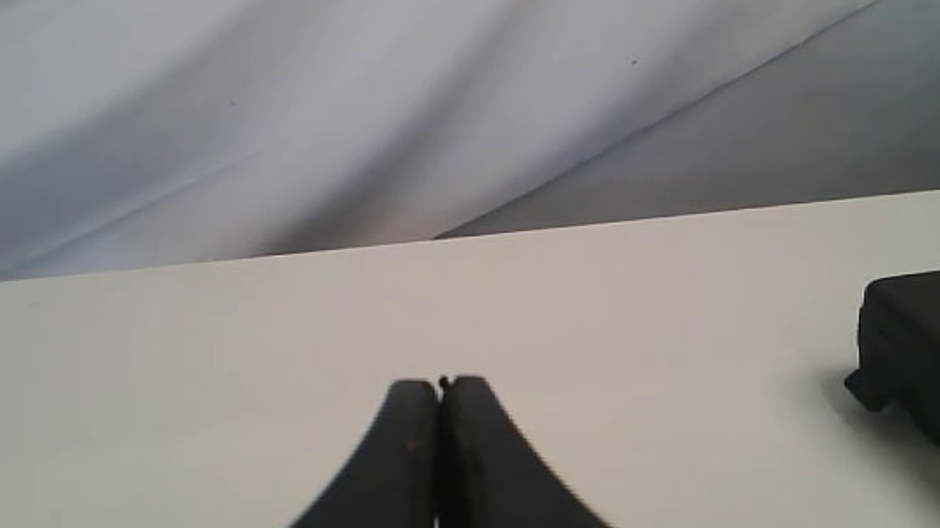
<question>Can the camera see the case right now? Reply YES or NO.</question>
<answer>YES</answer>
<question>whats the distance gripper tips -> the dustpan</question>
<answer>I don't see any dustpan in this image.</answer>
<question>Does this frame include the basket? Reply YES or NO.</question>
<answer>NO</answer>
